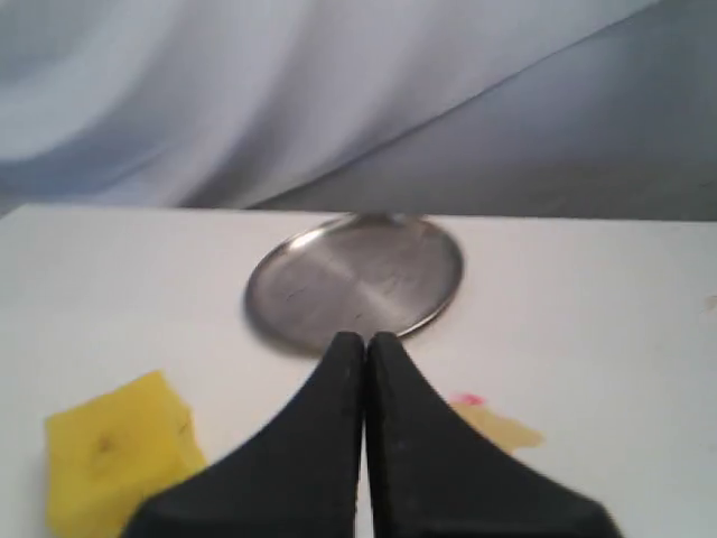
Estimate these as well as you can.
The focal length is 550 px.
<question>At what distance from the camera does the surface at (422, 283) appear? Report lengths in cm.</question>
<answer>The surface at (422, 283) appears at a camera distance of 61 cm.</answer>
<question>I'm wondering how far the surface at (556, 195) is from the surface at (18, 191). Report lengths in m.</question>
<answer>In the real scene, the surface at (18, 191) and the surface at (556, 195) are separated by 1.11 m, point to point.</answer>
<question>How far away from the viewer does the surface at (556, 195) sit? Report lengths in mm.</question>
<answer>Looking through the camera, the surface at (556, 195) is about 901 mm away.</answer>
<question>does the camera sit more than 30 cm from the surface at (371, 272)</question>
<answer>yes</answer>
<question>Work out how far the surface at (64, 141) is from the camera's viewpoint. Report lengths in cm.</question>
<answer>The camera sees the surface at (64, 141) at a depth of 110 cm.</answer>
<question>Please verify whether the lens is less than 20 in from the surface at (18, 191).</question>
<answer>no</answer>
